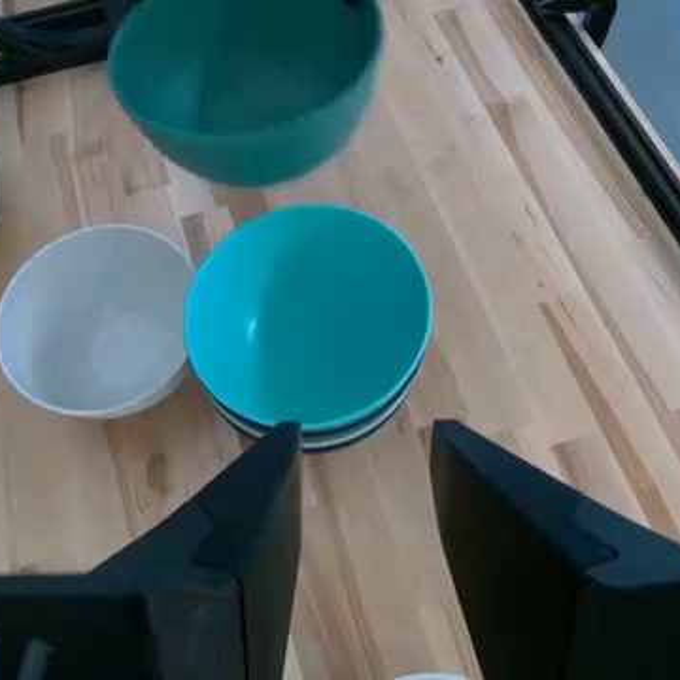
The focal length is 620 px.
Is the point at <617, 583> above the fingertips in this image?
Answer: No
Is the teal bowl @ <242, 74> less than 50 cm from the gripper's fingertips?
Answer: Yes
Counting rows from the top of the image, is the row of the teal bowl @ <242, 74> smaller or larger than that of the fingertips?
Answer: Smaller
